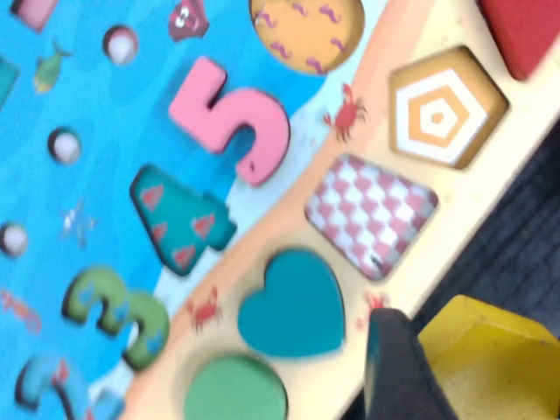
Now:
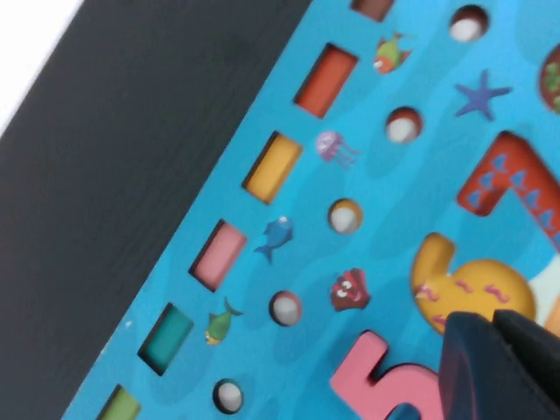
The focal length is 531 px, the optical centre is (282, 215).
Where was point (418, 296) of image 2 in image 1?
[257, 22]
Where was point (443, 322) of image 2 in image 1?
[280, 48]
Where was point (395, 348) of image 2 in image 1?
[234, 75]
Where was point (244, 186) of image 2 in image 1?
out of view
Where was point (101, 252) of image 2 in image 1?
out of view
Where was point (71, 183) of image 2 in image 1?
out of view
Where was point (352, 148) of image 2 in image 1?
out of view
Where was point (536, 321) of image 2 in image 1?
[365, 36]
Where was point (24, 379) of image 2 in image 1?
out of view
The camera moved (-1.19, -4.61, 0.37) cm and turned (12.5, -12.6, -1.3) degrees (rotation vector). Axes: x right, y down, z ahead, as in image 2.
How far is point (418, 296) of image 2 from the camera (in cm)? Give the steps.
Same point in image 1: (257, 22)
Lens distortion: small
With the camera's turn undone = (257, 22) rotated by (-12.5, 12.6, 1.3) degrees = (376, 145)
Disparity in y = 145 - 296 = -151 px
Pixels from centre = 145 - 215 = -70 px
Depth = (focal length * move down - pixels from centre * move ahead) / disparity = (531 * (-4.61) - (-70) * 0.37) / (-151) = (-2447.91 - (-25.9)) / (-151) = -2422.01 / (-151) = 16.0 cm
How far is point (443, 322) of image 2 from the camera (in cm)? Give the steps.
Same point in image 1: (280, 48)
Lens distortion: small
With the camera's turn undone = (280, 48) rotated by (-12.5, 12.6, 1.3) degrees = (399, 168)
Disparity in y = 168 - 322 = -154 px
Pixels from centre = 168 - 215 = -47 px
Depth = (focal length * move down - pixels from centre * move ahead) / disparity = (531 * (-4.61) - (-47) * 0.37) / (-154) = (-2447.91 - (-17.39)) / (-154) = -2430.52 / (-154) = 15.8 cm
